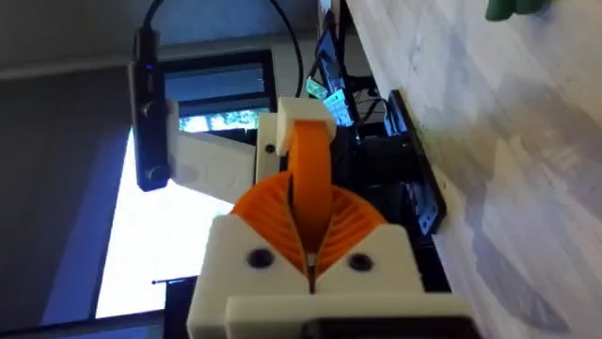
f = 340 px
I want to know how far the surface at (x=86, y=40) is from the camera.
413 centimeters.
depth of the surface at (x=176, y=91)
471 centimeters.
Is the camera more than 500 centimeters away from the surface at (x=35, y=183)? (Y/N)
N.
